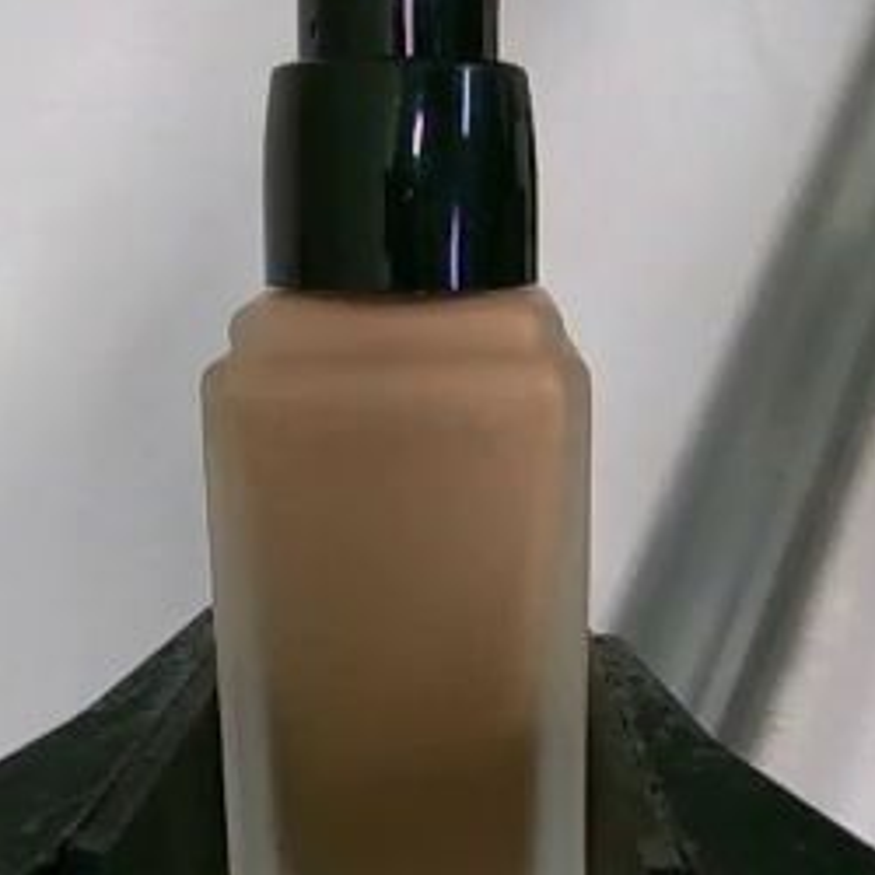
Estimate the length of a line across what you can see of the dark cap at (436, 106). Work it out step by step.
Physical span: about 2.2 cm
Edges: (271, 106), (530, 106)
Apparent span = 530 - 271 = 259 px
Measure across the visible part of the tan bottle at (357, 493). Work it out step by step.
Physical span: about 3.1 cm
Edges: (208, 493), (586, 493)
Apparent span = 586 - 208 = 378 px
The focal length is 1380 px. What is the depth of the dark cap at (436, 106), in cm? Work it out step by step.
Distance = focal length * physical span / apparent span = 1380 * 2.2 / 259 = 11.7 cm
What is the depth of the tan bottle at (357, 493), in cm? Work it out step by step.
Distance = focal length * physical span / apparent span = 1380 * 3.1 / 378 = 11.3 cm
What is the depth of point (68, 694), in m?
0.37
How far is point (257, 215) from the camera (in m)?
0.41
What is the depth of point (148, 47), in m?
0.41
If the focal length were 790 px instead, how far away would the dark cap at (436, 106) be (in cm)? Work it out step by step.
Distance = focal length * physical span / apparent span = 790 * 2.2 / 259 = 6.7 cm
